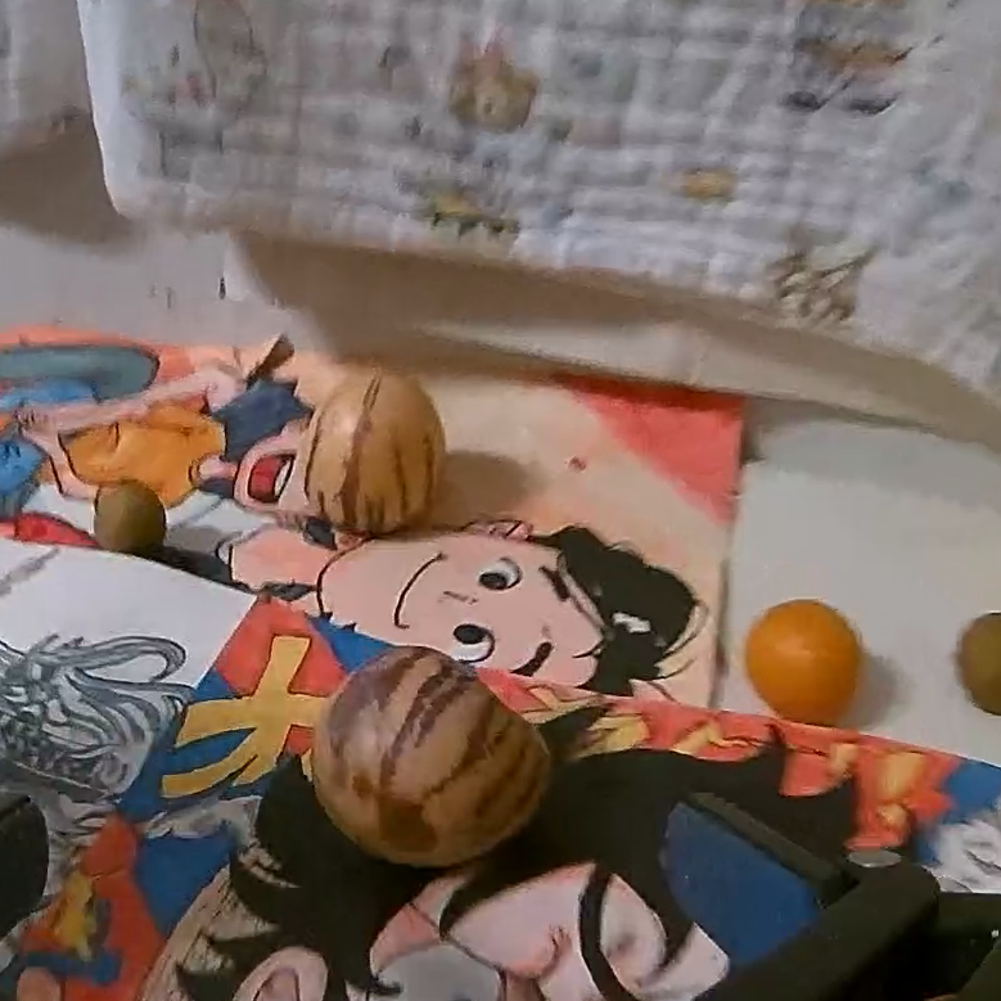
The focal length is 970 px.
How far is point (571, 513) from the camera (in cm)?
34.3
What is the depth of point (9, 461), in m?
0.38
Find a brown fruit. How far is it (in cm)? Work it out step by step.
Location: (427, 772)
Endpoints: (338, 691), (506, 839)
Size in the image = sqrt((506 - 338)**2 + (839 - 691)**2) = 224 px
True size ~ 5.0 cm
Depth = focal length * true size / size in the image = 970 * 5.0 / 224 = 21.7 cm
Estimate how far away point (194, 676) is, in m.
0.28
